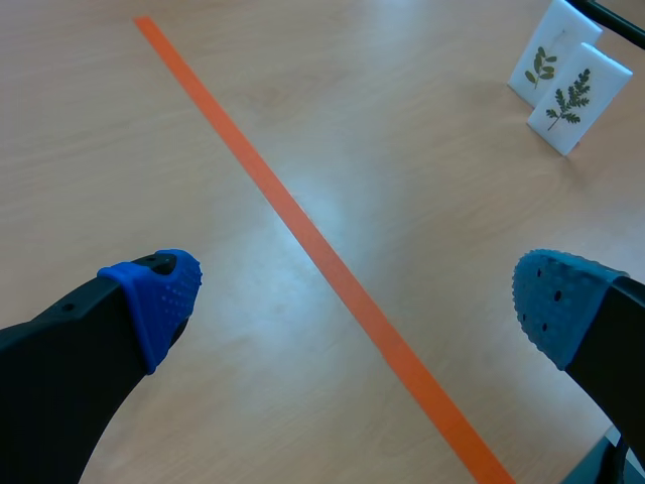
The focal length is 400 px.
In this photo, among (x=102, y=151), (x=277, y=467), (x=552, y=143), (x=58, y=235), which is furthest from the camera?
(x=552, y=143)

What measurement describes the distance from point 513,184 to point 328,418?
0.861 feet

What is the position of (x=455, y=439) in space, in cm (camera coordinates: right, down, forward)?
(8.0, 11.8, 24.5)

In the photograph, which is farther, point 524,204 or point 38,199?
point 524,204

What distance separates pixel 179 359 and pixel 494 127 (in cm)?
35.5

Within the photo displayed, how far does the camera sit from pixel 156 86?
37.2 centimetres

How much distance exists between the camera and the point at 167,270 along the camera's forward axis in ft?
0.315

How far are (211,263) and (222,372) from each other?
79mm

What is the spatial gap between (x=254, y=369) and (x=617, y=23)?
0.659 m

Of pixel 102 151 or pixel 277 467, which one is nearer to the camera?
pixel 277 467

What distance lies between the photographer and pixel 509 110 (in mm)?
411

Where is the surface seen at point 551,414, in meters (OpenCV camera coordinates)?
(0.149, 0.109, 0.259)

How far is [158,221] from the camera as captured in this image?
0.300m

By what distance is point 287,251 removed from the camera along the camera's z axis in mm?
299

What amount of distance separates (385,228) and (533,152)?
18.4 cm

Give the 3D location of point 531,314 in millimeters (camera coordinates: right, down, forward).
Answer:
(54, 17, 103)

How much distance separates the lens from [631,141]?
16.03 inches

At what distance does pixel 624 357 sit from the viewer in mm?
80

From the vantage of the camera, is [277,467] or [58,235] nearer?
[277,467]

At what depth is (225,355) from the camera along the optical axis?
25.5 centimetres

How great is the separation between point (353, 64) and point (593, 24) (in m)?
0.218

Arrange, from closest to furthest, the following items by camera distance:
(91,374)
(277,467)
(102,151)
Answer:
(91,374) < (277,467) < (102,151)

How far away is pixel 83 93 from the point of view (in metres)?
0.357
